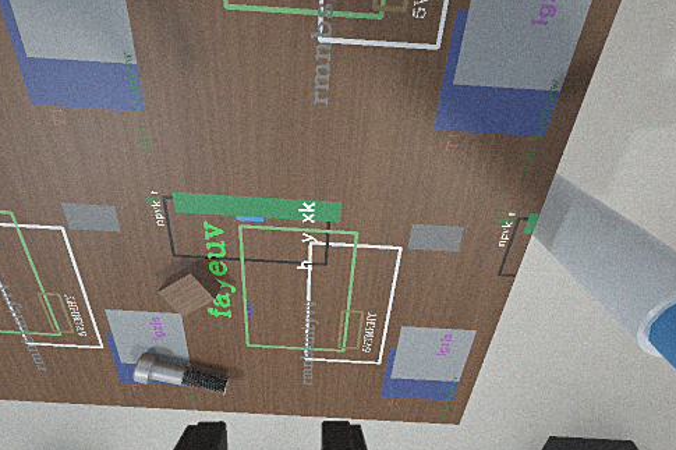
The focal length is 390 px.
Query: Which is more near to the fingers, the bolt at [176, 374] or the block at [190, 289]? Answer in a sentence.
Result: Comparing distances from the fingertips to the bolt at [176, 374] and to the block at [190, 289], the shorter one belongs to the block.
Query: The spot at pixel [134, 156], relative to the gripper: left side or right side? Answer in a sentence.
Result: To grasp the spot at pixel [134, 156], the jaws have to slide left.
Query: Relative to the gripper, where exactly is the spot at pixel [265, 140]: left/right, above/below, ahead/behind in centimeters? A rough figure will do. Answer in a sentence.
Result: Your fingertips get to the spot at pixel [265, 140] if you move the hand 3 centimetres left, 9 centimetres up and 23 centimetres forward.
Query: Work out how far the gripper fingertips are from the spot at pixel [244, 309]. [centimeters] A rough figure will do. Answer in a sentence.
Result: The straight-line distance between the gripper tips and the spot at pixel [244, 309] is 29 centimetres.
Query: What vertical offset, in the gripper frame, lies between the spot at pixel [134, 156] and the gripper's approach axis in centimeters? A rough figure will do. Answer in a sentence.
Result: In the gripper's frame, the spot at pixel [134, 156] sits relative to its pointing line, up or down, at 8 centimetres up.
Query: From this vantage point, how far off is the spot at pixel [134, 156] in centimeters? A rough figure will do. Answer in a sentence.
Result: Along the camera's viewing axis, the spot at pixel [134, 156] is 31 centimetres out.
